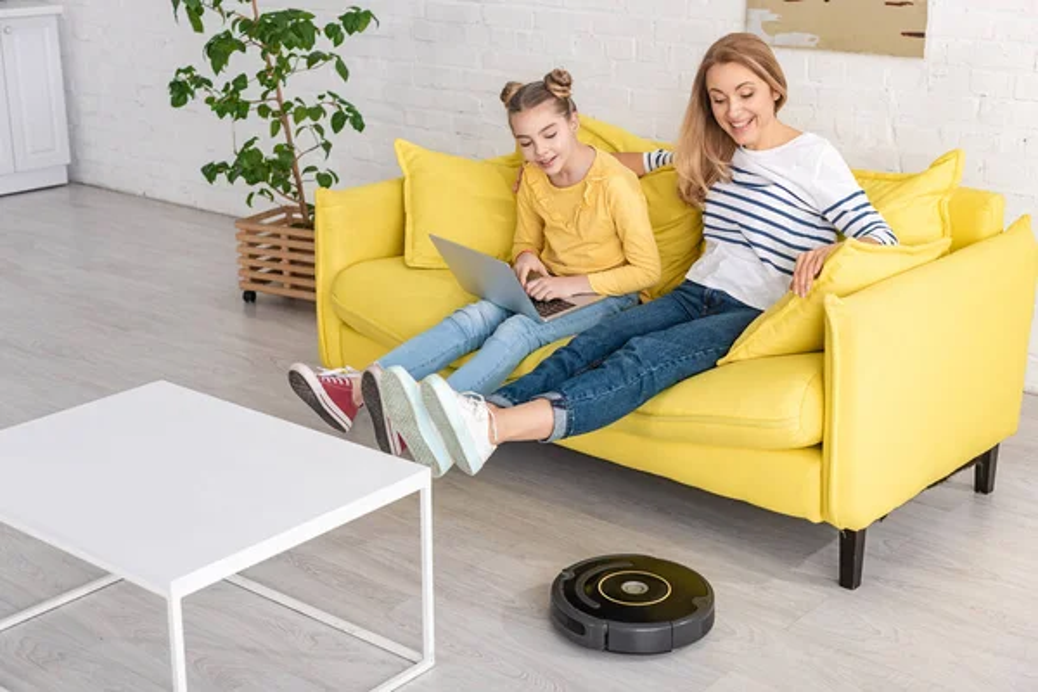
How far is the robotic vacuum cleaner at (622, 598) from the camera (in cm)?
244.1
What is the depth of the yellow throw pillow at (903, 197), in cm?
291.2
